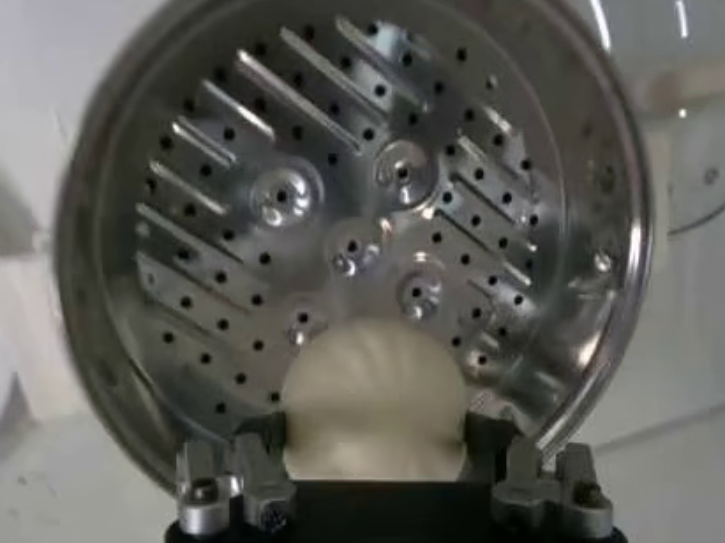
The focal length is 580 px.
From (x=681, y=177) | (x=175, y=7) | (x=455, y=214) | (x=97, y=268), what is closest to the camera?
(x=175, y=7)

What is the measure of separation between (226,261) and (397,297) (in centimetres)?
10.5

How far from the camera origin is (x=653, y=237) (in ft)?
1.02

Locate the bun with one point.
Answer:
(369, 404)

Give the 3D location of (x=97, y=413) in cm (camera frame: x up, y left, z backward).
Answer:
(-6.5, 12.2, -25.9)

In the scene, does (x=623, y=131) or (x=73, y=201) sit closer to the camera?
(x=73, y=201)

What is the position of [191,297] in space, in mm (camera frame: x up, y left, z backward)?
(-15, 96, -322)

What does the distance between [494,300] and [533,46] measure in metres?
0.15

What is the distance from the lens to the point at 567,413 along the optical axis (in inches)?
12.47

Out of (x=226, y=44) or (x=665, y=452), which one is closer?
(x=226, y=44)

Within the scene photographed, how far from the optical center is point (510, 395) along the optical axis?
352 mm

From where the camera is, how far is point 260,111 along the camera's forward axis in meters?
0.31

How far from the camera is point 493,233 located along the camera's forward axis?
369 mm

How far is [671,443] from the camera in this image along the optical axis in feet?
1.96

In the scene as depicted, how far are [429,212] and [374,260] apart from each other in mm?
44

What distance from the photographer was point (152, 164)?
30.1 centimetres

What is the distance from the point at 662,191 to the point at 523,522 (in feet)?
1.62

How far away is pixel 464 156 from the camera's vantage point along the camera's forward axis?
1.153 ft
